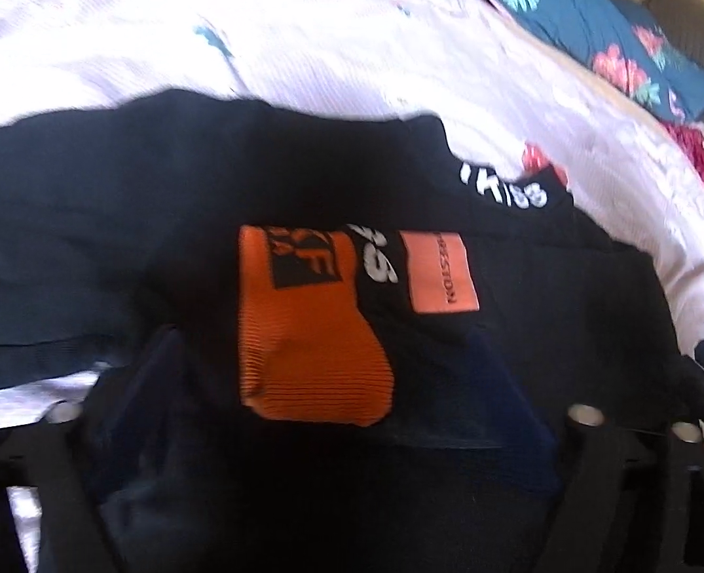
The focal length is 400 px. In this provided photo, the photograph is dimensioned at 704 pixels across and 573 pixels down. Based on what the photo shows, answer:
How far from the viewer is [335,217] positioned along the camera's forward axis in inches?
7.67

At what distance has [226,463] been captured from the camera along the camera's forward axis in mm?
122

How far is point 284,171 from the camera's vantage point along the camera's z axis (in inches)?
7.64

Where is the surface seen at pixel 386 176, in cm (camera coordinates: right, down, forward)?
(2.0, -6.3, 22.5)

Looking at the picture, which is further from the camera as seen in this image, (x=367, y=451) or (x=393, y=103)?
(x=393, y=103)

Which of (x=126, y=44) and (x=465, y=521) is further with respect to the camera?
(x=126, y=44)

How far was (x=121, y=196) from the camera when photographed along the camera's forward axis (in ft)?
0.49

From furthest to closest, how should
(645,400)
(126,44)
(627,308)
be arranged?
1. (627,308)
2. (645,400)
3. (126,44)

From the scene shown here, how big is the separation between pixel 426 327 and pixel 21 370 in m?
0.17

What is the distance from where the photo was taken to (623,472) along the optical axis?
0.185 ft

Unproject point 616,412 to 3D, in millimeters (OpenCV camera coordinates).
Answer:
(165, 85, 205)

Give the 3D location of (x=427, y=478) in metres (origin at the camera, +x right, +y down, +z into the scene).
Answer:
(0.031, 0.078, 0.149)

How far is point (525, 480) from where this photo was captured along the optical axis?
0.247 feet

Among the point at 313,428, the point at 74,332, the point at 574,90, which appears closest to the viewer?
the point at 74,332

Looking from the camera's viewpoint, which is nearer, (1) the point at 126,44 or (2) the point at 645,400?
(1) the point at 126,44

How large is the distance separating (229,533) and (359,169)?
0.615ft

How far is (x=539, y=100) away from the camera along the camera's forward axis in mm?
442

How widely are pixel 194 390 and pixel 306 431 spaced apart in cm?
4.3

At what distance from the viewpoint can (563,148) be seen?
0.40 metres

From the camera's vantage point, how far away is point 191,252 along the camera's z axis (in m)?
0.15

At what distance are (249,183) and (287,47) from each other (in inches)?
6.53

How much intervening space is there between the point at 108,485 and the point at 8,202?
134mm

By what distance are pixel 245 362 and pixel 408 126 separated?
0.19 meters
